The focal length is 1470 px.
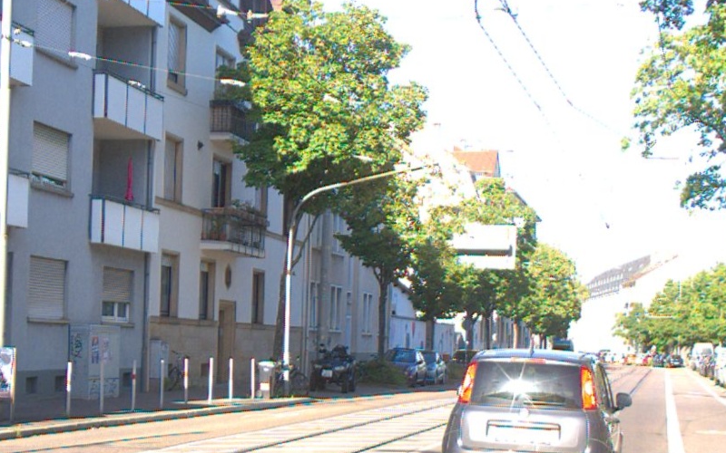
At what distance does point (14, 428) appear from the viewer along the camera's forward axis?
23.5 m

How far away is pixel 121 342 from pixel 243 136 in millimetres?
11419

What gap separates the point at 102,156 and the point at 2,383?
14238 mm

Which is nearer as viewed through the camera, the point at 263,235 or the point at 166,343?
the point at 166,343

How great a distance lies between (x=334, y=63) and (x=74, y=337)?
11.8 metres

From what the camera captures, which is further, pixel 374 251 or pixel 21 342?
pixel 374 251

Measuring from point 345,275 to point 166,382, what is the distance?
2450 centimetres

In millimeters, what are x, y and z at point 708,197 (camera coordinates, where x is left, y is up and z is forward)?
(-10089, 766, 44395)

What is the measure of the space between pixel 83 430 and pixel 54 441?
367cm

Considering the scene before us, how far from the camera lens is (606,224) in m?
49.0

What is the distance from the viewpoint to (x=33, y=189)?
3116 cm

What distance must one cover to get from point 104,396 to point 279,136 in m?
14.9

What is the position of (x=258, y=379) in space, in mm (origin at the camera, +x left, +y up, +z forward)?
(3052, -4232, 42428)

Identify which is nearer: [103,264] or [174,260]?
[103,264]

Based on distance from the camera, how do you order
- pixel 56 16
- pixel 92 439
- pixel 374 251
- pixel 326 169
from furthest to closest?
1. pixel 374 251
2. pixel 326 169
3. pixel 56 16
4. pixel 92 439

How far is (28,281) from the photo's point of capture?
102 feet

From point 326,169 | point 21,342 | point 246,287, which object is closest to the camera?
point 21,342

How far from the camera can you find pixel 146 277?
3838 cm

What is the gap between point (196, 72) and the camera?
1669 inches

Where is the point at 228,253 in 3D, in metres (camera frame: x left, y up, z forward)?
(4.21, -0.79, 45.65)

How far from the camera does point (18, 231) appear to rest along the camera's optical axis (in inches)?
1203

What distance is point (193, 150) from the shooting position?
42.2 meters

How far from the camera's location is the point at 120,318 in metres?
36.9
